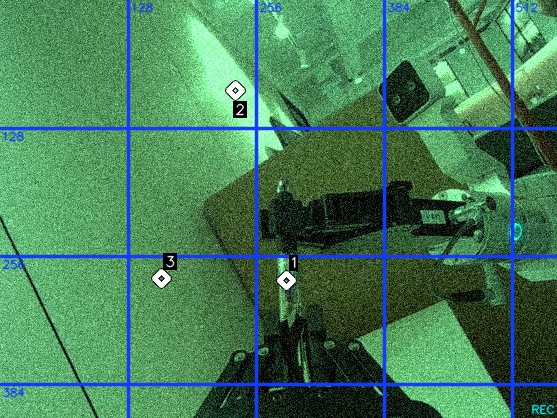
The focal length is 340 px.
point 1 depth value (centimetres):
17
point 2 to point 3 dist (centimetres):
173
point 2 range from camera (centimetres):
223
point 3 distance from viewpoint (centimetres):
75
